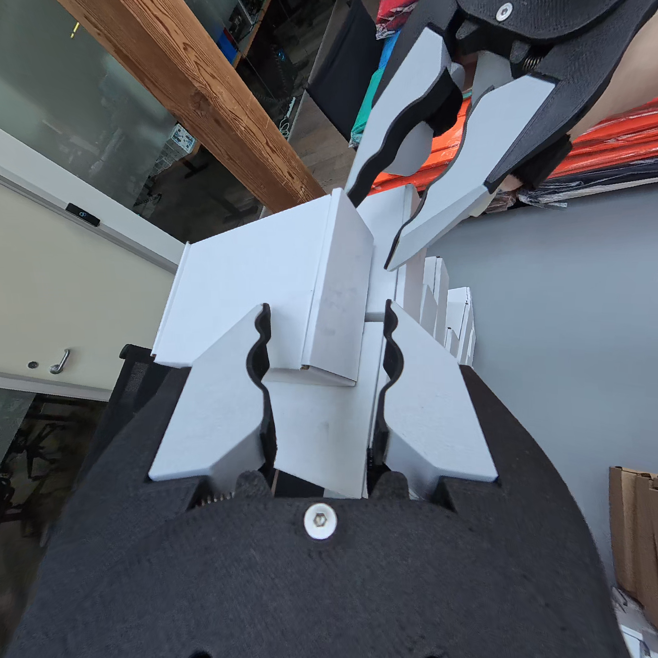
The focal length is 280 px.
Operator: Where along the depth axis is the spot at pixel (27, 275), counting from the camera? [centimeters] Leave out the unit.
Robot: 146.9
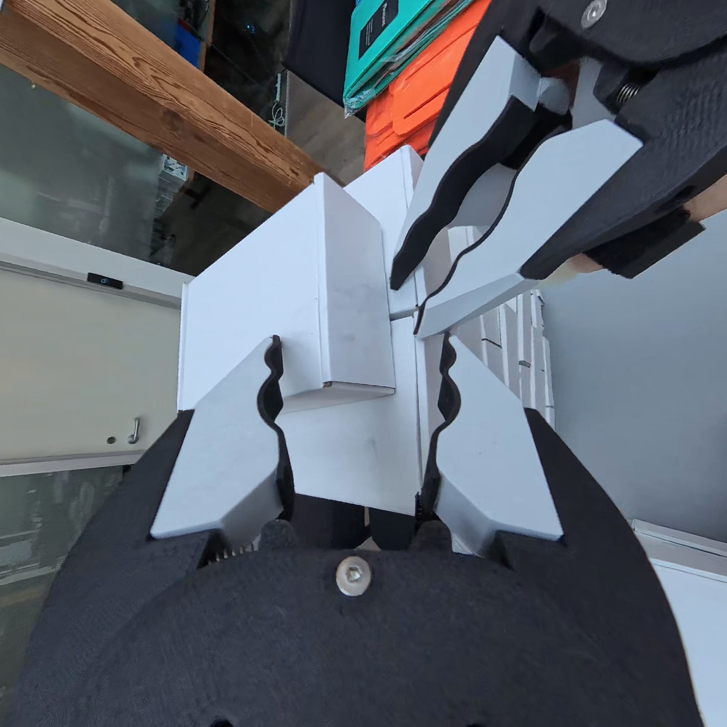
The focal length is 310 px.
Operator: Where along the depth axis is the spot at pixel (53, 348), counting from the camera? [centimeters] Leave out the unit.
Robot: 155.0
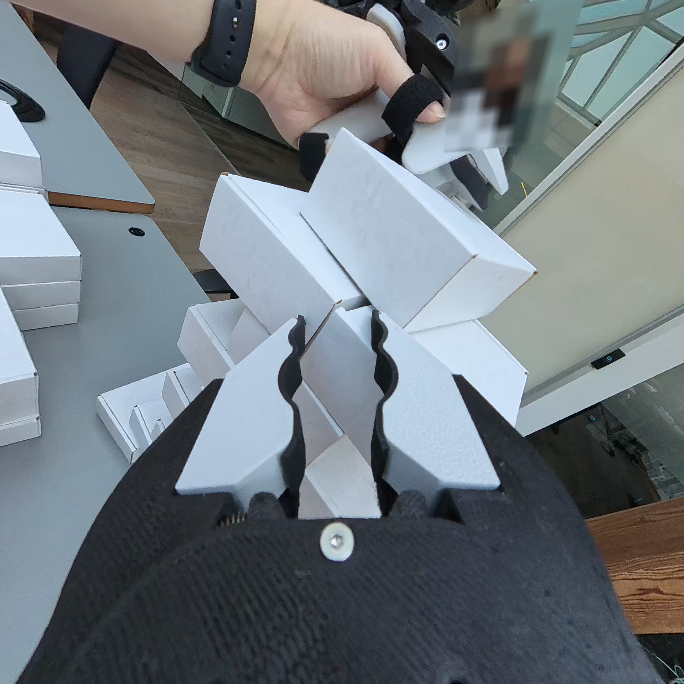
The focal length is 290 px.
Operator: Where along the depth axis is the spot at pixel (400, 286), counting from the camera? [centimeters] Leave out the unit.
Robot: 14.1
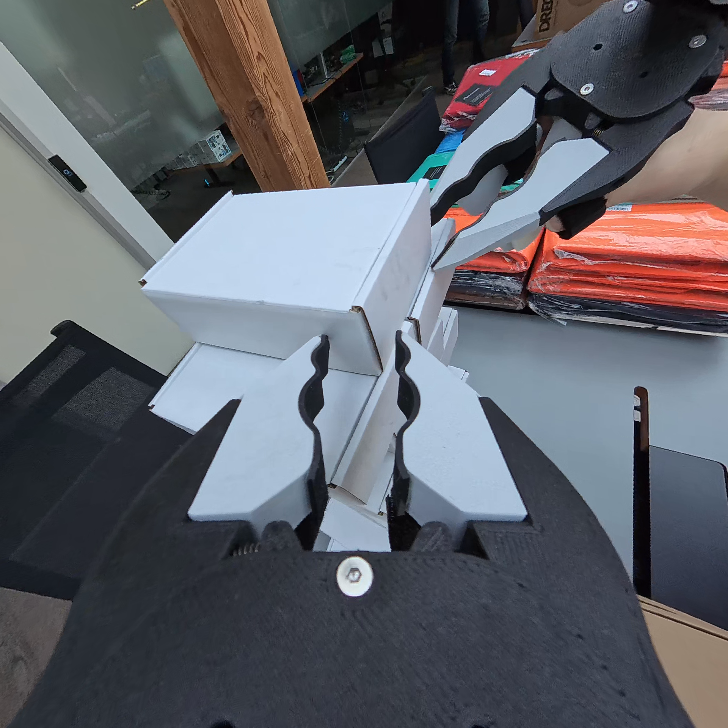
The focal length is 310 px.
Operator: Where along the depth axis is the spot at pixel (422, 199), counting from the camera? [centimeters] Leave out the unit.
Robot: 17.7
